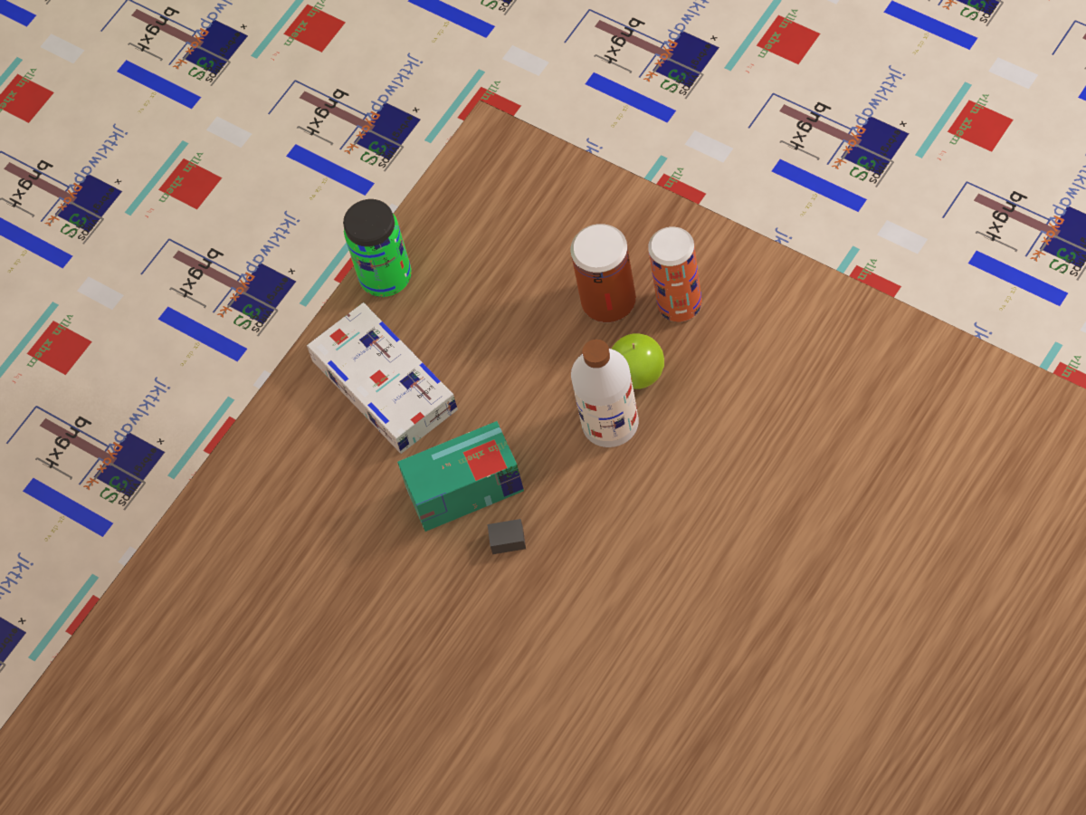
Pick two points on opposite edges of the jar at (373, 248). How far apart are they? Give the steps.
Real size: about 6.3 cm
Endpoints: (351, 255), (402, 239)
Size in the image = sqrt((402 - 351)^2 + (255 - 239)^2) = 53 px
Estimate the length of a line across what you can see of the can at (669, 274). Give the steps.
Real size: about 5.1 cm
Endpoints: (653, 277), (697, 271)
Size in the image = sqrt((697 - 653)^2 + (277 - 271)^2) = 44 px
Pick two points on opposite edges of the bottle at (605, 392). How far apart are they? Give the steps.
Real size: about 6.4 cm
Endpoints: (576, 398), (632, 387)
Size in the image = sqrt((632 - 576)^2 + (398 - 387)^2) = 57 px
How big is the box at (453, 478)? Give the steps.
Real size: about 12.7 cm
Endpoints: (410, 497), (512, 454)
Size in the image = sqrt((512 - 410)^2 + (497 - 454)^2) = 111 px
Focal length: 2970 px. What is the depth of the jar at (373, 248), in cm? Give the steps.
Distance from the camera = focal length * real size / size in the image = 2970 * 6.3 / 53 = 353.0 cm
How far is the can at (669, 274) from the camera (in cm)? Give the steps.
Distance from the camera = focal length * real size / size in the image = 2970 * 5.1 / 44 = 344.2 cm
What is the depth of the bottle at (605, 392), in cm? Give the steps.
Distance from the camera = focal length * real size / size in the image = 2970 * 6.4 / 57 = 333.5 cm
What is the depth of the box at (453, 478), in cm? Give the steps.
Distance from the camera = focal length * real size / size in the image = 2970 * 12.7 / 111 = 339.8 cm
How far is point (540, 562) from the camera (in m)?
3.387
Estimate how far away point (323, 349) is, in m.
3.515
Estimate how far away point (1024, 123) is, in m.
4.347
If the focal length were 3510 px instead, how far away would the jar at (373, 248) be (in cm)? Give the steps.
Distance from the camera = focal length * real size / size in the image = 3510 * 6.3 / 53 = 417.2 cm
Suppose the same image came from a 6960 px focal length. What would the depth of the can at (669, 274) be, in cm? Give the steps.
Distance from the camera = focal length * real size / size in the image = 6960 * 5.1 / 44 = 806.7 cm
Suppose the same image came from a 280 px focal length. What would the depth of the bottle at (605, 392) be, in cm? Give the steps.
Distance from the camera = focal length * real size / size in the image = 280 * 6.4 / 57 = 31.4 cm
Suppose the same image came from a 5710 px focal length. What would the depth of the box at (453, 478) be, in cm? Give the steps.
Distance from the camera = focal length * real size / size in the image = 5710 * 12.7 / 111 = 653.3 cm
